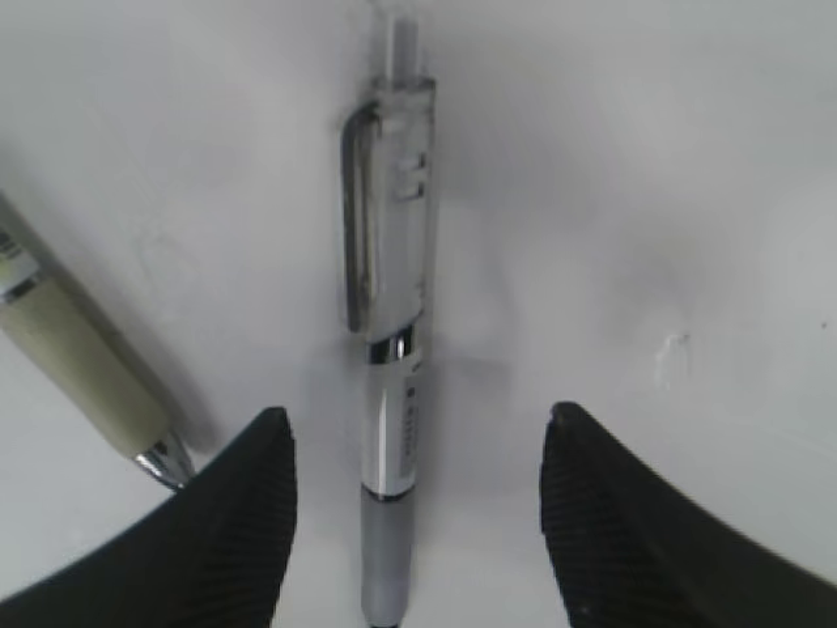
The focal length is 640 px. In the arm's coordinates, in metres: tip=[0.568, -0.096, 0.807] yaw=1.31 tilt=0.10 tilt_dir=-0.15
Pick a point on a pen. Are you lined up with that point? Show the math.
Pen: pixel (42, 319)
Going straight down, the gripper lands at: (413, 399)
Error right in the image ≈ -0.066 m
Error up in the image ≈ 0.020 m
Image right, in the arm's axes = (cos(yaw), sin(yaw)) = (cos(1.31), sin(1.31)) = (0.258, 0.966)
Image up, in the arm's axes = (-sin(yaw), cos(yaw)) = (-0.966, 0.258)
Move = error right × image right + error up × image up = -0.066 × (0.258, 0.966) + 0.020 × (-0.966, 0.258) = (-0.036, -0.059) m
Goal = tip + move = (0.568, -0.096) + (-0.036, -0.059) = (0.532, -0.155) m
Distance to move = √((-0.036)² + (-0.059)²) = 0.069 m
Lined up (within 0.02 m)? 0.069 ≥ 0.02, so no
